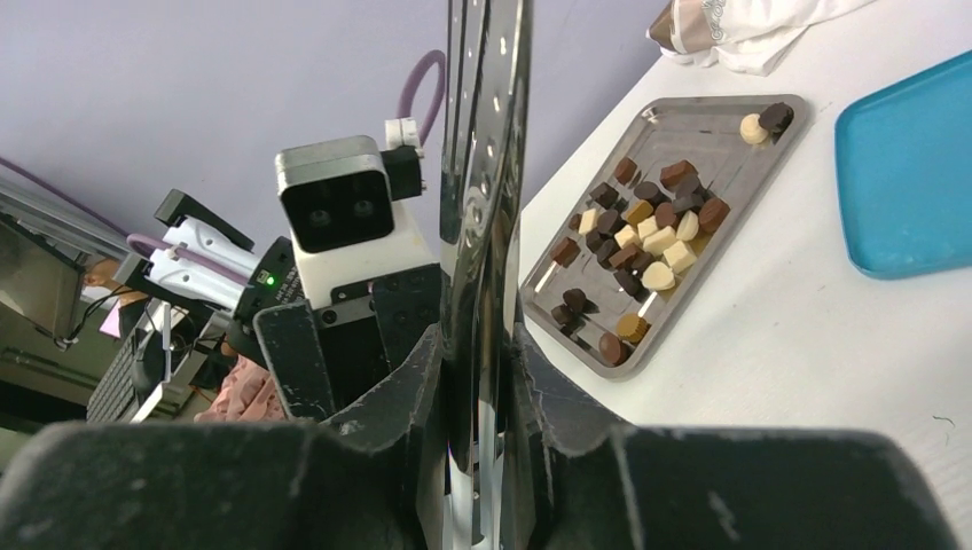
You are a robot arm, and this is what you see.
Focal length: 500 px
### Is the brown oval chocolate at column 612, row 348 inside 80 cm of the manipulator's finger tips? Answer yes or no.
yes

